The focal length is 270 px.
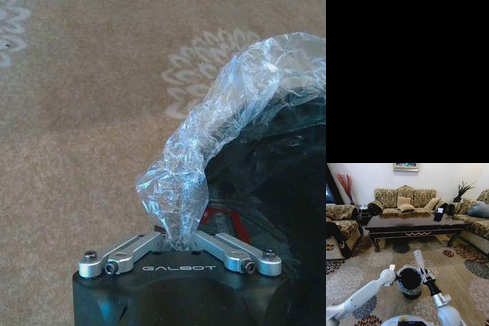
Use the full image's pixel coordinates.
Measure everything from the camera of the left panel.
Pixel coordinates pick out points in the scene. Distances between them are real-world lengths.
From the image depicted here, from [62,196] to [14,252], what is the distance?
111mm

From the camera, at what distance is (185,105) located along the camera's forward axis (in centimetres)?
59.0

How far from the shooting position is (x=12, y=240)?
415 millimetres

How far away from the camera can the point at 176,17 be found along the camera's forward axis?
70.0 cm

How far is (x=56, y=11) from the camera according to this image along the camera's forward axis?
2.055 ft

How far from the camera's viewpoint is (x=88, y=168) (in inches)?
19.21

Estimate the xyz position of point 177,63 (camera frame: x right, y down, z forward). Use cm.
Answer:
(3.4, -23.5, 63.5)

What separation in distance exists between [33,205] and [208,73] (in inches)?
18.85

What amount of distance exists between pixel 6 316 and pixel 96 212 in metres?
0.196

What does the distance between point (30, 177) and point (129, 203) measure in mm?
179

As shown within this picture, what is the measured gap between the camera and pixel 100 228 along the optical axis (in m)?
0.450

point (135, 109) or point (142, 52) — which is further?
point (142, 52)

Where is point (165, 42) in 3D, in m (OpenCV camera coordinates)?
(0.005, -0.295, 0.655)

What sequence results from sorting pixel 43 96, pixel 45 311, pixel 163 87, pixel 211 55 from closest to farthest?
pixel 45 311 → pixel 43 96 → pixel 163 87 → pixel 211 55

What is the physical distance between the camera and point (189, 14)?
713mm

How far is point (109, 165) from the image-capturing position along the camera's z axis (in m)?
0.497

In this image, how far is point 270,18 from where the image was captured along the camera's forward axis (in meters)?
0.775

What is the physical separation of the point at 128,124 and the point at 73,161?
13.4cm

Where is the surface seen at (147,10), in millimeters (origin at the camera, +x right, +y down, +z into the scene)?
(-40, -393, 688)

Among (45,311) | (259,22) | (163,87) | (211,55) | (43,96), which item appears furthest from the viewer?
(259,22)

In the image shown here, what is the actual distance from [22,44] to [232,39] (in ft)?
1.663

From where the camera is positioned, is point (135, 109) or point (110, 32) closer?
point (135, 109)

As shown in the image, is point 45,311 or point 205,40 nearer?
point 45,311
